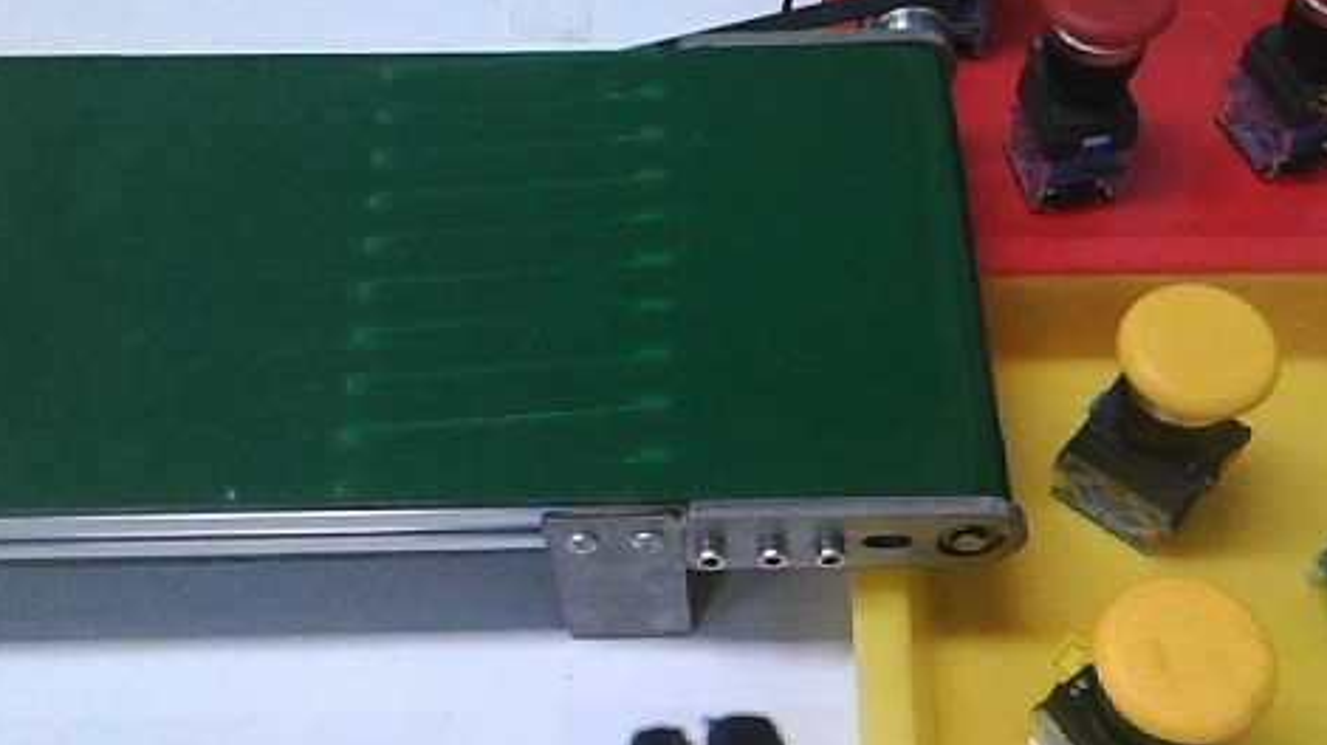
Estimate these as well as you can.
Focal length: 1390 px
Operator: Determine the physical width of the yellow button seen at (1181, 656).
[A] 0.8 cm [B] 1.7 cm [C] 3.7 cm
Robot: [C] 3.7 cm
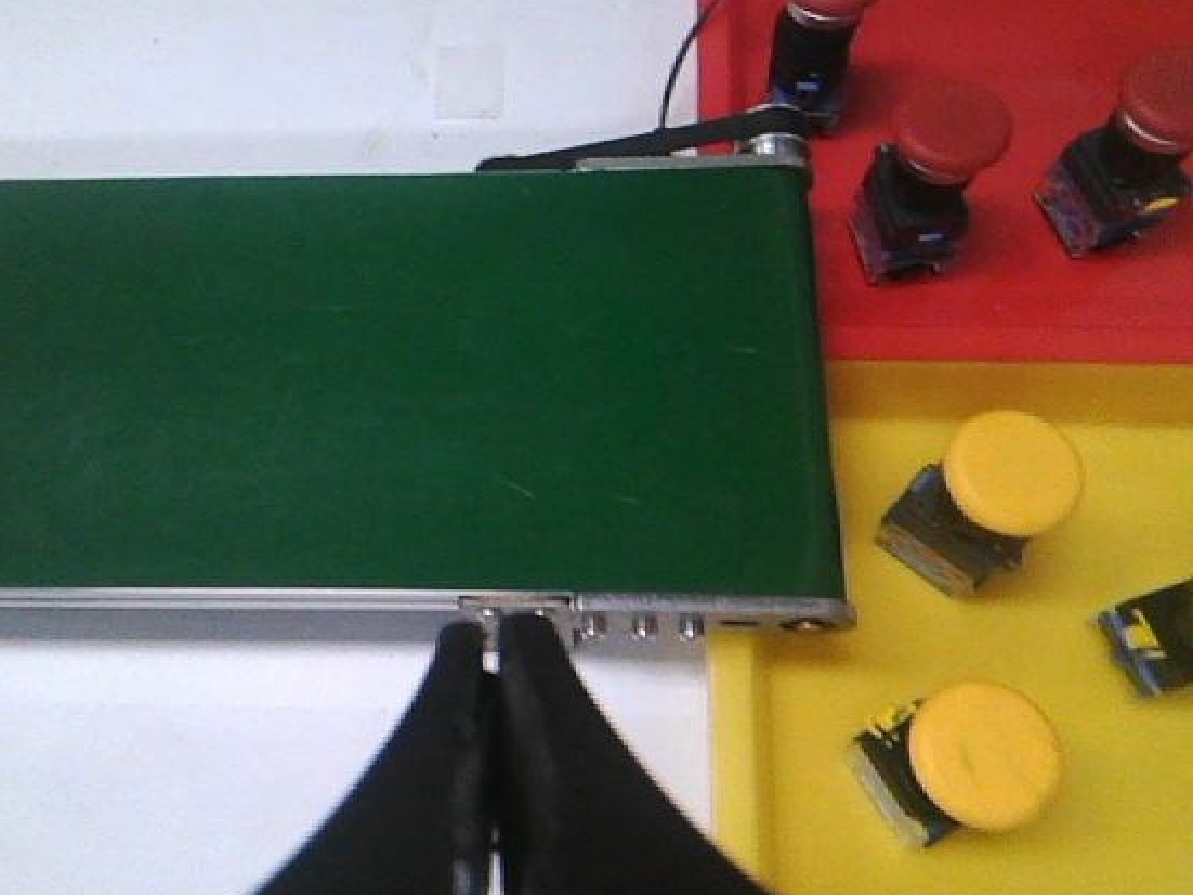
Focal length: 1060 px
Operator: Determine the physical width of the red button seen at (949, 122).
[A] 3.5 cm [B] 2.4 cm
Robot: [A] 3.5 cm
